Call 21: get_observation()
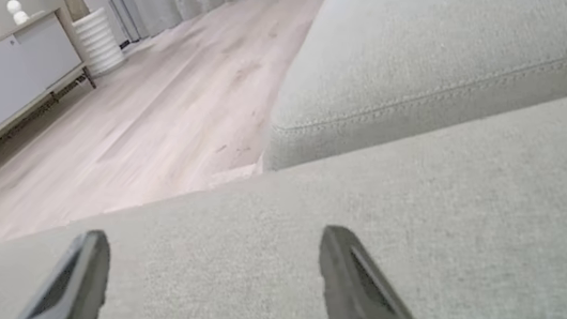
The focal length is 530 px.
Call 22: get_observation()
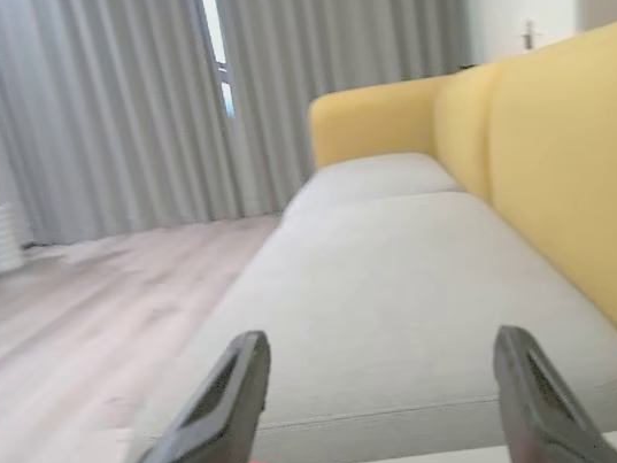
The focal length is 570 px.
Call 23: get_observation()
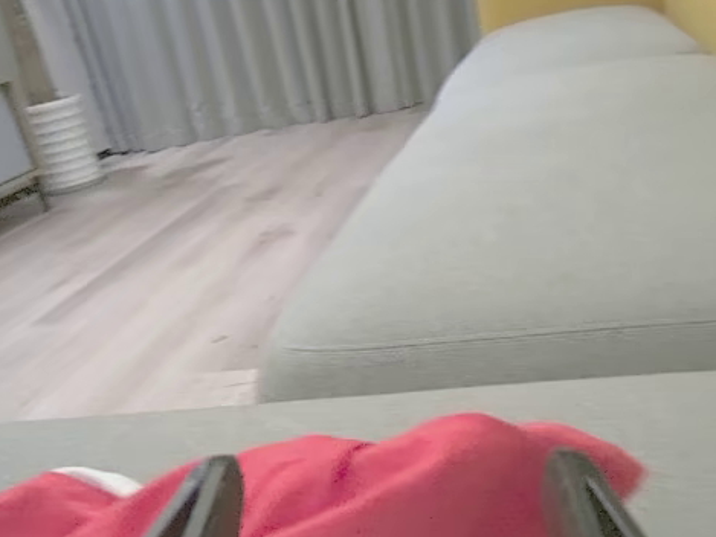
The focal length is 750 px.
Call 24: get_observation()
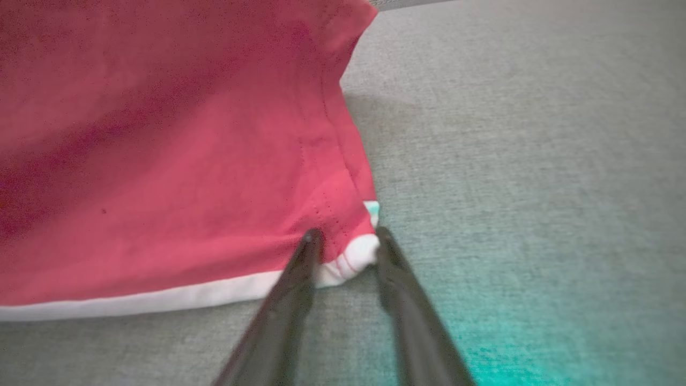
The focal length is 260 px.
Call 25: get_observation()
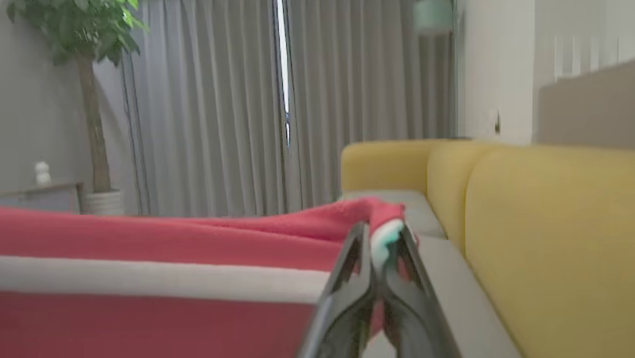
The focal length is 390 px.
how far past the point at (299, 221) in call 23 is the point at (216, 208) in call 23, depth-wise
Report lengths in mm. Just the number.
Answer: 384
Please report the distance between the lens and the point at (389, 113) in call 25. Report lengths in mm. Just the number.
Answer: 3414
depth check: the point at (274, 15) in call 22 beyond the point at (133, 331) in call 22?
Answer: Yes
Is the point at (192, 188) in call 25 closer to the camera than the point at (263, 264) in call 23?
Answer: No
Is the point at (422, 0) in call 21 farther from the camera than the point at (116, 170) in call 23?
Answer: No
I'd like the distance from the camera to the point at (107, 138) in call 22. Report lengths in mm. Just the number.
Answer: 3803
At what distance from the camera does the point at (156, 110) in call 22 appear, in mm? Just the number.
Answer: 3737
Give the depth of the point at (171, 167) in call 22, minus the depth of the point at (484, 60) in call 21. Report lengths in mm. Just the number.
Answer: 3318
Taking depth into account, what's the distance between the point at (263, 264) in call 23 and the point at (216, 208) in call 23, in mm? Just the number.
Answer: 737
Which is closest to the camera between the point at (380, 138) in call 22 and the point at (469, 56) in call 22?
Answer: point at (380, 138) in call 22
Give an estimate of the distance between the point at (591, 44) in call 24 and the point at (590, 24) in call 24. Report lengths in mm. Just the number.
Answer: 30
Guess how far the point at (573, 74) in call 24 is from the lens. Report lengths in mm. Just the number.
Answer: 135
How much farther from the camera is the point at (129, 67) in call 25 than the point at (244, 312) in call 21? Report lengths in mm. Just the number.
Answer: 3577
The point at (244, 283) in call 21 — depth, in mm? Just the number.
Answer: 241
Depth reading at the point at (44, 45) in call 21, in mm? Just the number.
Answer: 2688
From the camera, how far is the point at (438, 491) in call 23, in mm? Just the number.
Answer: 187
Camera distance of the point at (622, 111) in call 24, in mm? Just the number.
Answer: 117
